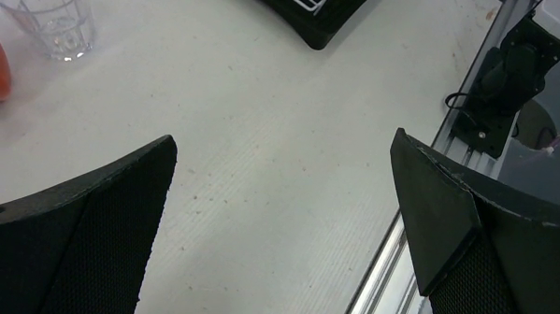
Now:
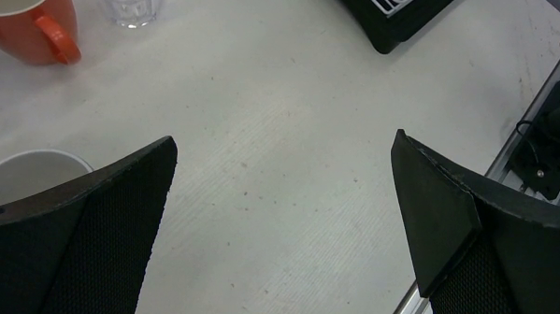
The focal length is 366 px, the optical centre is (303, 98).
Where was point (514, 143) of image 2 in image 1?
[454, 113]
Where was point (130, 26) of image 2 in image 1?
[65, 59]
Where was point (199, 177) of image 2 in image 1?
hidden
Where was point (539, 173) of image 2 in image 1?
[481, 134]
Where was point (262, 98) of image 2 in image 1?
[203, 107]
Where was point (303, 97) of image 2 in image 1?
[244, 100]
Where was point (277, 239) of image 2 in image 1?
[232, 237]
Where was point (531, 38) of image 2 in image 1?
[458, 16]
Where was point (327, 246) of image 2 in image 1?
[284, 235]
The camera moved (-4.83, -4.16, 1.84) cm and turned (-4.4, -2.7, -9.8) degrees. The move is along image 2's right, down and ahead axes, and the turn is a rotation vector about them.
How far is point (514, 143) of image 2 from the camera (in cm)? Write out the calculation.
Match in image 1: (454, 113)
Lens distortion: small
With the camera's turn undone = (454, 113) rotated by (4.4, 2.7, 9.8) degrees = (472, 112)
Parallax in x = 472 − 514 = -42 px
Pixels from centre = 472 − 303 = 169 px
Depth = (focal length × move right − pixels from centre × move ahead) ÷ parallax = (366 × (-4.83) − 169 × 1.84) ÷ (-42) = (-1767.78 − 310.96) ÷ (-42) = -2078.74 ÷ (-42) = 49.5 cm
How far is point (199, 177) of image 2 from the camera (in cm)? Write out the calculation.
Match in image 1: hidden, so can't triangulate
Depth by eye ≈ 36.7 cm
